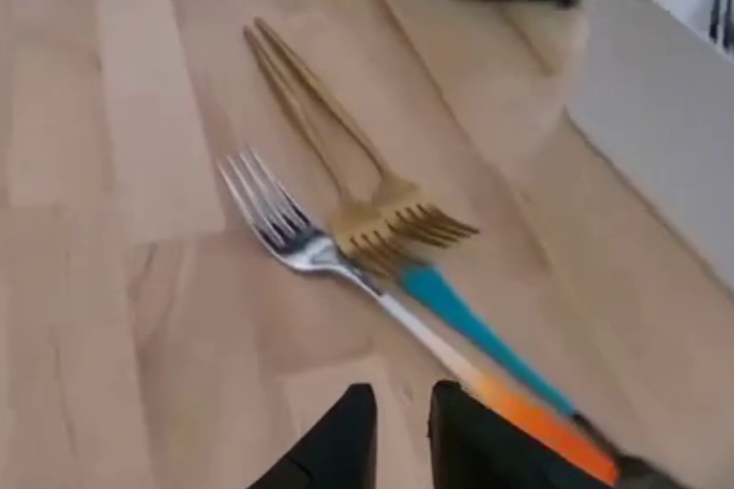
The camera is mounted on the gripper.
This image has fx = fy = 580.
Are my fingertips within 50 centimeters of the gold handle near (279, 80)? Return JSON. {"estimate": true}
